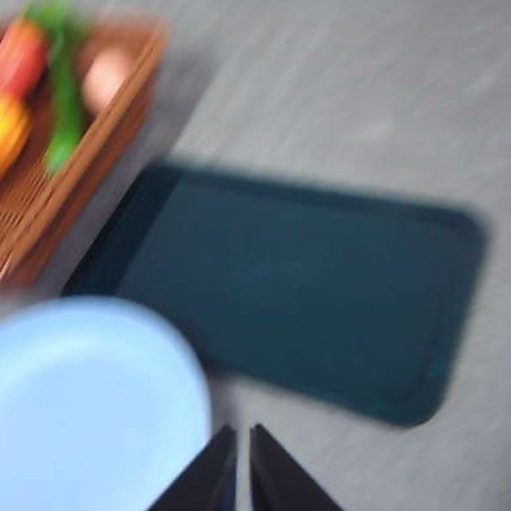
### Report fingertip-to-wicker basket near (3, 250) range. Measure in mm.
311 mm.

